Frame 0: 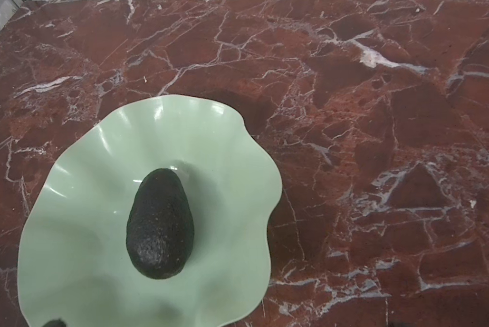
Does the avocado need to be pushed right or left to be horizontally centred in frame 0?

Right.

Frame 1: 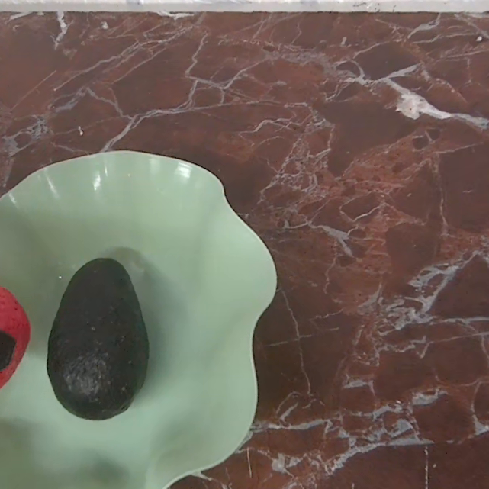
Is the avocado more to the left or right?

Left.

